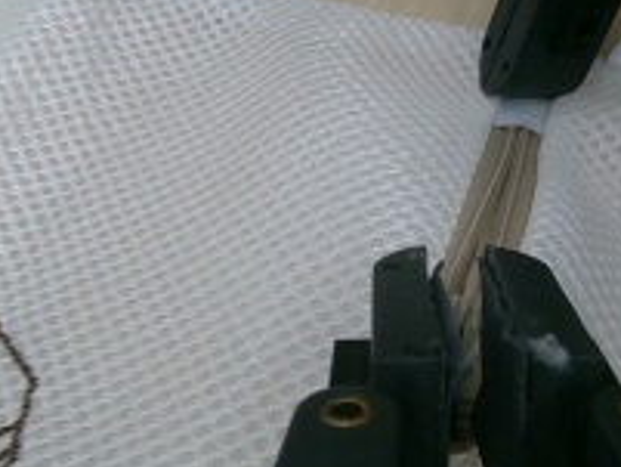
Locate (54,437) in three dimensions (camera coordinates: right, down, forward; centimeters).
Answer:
(-5.3, 4.3, 14.7)

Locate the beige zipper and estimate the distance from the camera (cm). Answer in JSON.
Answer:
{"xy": [495, 190], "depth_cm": 16.2}

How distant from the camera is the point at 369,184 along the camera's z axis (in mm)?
168

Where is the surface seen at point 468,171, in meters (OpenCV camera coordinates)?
(0.040, -0.016, 0.166)

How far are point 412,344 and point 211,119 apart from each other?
0.412ft

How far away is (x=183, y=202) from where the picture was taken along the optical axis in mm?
174

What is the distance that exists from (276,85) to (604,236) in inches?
3.78

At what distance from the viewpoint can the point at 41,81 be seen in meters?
0.192

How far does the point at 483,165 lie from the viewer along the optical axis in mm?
166

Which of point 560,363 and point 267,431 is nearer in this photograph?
point 560,363

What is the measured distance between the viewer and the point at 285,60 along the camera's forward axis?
19.3cm

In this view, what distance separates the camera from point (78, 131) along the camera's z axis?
186 millimetres

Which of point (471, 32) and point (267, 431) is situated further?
point (471, 32)

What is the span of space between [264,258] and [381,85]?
0.194 ft

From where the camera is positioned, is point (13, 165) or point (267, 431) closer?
point (267, 431)

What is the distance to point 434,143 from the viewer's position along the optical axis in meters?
0.171

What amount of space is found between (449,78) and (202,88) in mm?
68

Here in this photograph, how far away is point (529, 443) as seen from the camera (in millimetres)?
72
